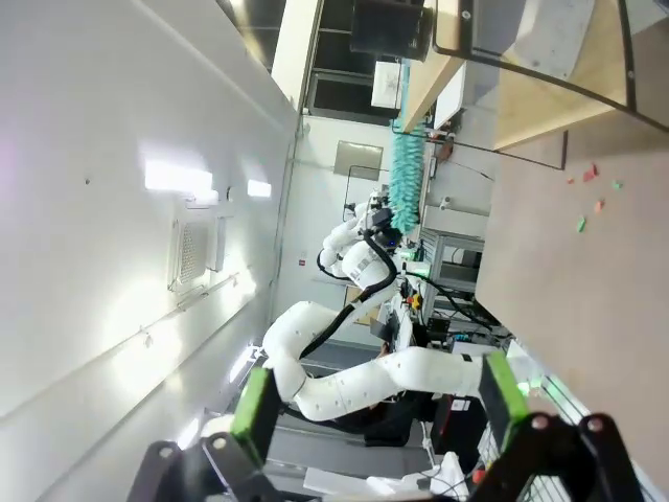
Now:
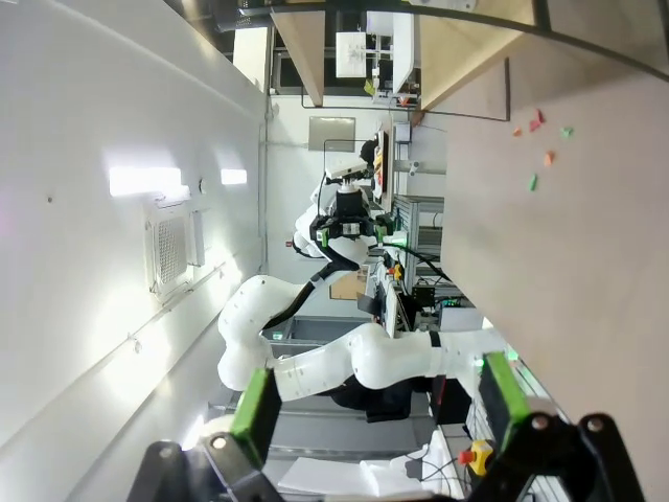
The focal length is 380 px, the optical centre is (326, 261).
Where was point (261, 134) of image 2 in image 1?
[290, 151]
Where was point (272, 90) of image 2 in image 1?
[305, 109]
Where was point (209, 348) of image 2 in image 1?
[213, 355]
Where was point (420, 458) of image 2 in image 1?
[432, 476]
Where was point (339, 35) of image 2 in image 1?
[379, 63]
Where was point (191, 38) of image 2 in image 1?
[237, 46]
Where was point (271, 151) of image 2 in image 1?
[297, 169]
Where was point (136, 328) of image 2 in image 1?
[149, 323]
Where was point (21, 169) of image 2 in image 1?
[62, 147]
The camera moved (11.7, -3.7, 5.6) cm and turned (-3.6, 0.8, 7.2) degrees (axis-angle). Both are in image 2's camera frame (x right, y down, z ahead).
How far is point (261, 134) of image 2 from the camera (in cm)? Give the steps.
Match in image 1: (290, 151)
Lens distortion: small
Corrected for the turn = (290, 151) rotated by (3.6, -0.8, -7.2) degrees = (269, 130)
Shift in x = 269 - 261 = 8 px, too small to triangulate
Depth ≈ 494.3 cm
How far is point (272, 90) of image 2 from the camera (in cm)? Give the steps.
Match in image 1: (305, 109)
Lens distortion: too large to triangulate
Depth ≈ 479.9 cm
